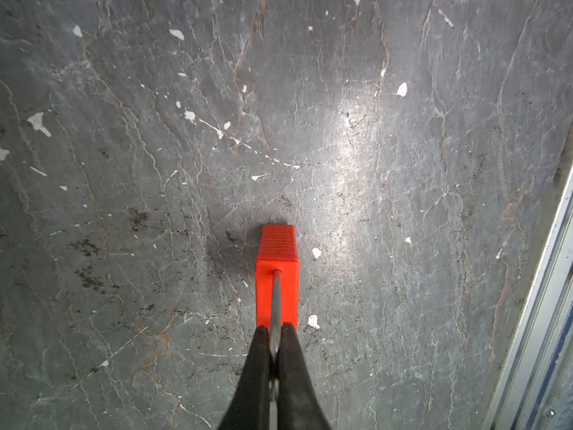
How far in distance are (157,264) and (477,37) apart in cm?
24.2

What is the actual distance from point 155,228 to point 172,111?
63 mm

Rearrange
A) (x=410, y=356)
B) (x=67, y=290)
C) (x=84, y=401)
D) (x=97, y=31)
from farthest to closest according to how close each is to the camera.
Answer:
(x=410, y=356), (x=84, y=401), (x=67, y=290), (x=97, y=31)

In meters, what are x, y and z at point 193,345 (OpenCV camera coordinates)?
(-0.064, 0.083, 0.166)

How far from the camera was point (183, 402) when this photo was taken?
17.7 cm

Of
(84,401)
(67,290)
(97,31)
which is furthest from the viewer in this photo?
(84,401)

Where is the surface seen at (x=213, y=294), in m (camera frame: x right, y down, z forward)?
(-0.048, 0.048, 0.159)

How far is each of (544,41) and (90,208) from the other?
306mm

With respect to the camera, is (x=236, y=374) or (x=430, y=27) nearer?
(x=430, y=27)

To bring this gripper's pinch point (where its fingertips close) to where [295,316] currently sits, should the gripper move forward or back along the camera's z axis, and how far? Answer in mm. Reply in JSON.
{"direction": "forward", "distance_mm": 24}

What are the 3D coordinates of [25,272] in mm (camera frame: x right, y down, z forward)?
(-146, 30, 129)

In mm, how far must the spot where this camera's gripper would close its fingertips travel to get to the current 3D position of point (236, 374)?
110

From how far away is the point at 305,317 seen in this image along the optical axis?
0.182 metres

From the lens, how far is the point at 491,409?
0.883 feet

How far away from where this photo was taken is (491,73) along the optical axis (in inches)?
6.47

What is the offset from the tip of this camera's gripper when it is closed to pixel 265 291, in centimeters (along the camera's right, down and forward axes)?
(-0.5, -1.3, 2.0)

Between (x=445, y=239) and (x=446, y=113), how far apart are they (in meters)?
0.088

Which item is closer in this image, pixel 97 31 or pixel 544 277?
pixel 97 31

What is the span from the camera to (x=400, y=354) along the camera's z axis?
0.215m

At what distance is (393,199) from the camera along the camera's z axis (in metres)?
0.172

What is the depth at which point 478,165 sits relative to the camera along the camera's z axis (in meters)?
0.182

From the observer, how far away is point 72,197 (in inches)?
4.90

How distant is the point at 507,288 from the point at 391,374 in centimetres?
12.4

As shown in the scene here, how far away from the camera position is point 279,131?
0.141m

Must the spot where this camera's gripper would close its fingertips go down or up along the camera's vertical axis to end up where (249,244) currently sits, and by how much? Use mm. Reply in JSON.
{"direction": "up", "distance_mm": 29}

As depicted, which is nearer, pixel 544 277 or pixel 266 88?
pixel 266 88

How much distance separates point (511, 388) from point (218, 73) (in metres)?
0.383
